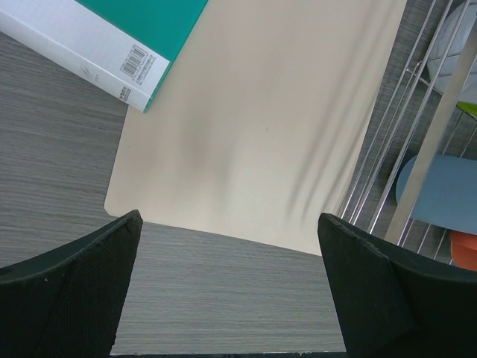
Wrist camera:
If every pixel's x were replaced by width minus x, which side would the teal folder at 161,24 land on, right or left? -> right
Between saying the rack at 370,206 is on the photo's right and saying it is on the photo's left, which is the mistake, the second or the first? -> the second
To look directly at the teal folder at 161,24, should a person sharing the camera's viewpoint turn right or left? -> left
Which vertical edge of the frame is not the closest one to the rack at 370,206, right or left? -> left
